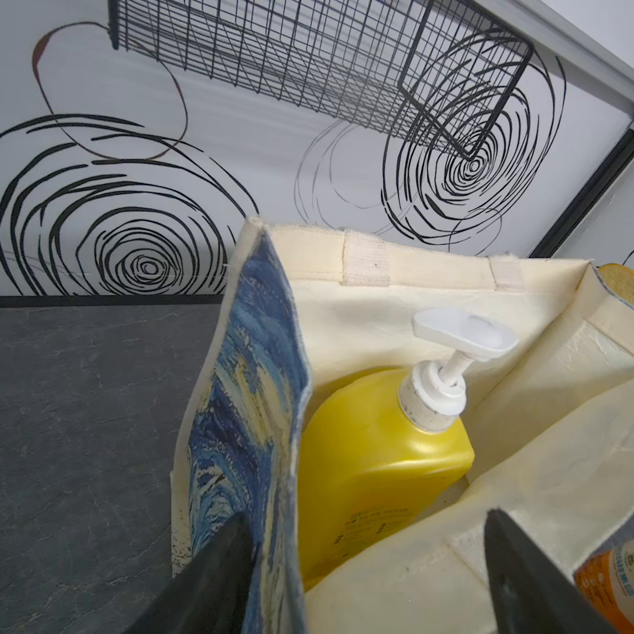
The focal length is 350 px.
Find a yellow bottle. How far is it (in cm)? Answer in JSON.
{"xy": [386, 450], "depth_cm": 19.9}
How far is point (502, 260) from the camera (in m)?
0.283
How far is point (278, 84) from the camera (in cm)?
38.4
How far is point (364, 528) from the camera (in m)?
0.231
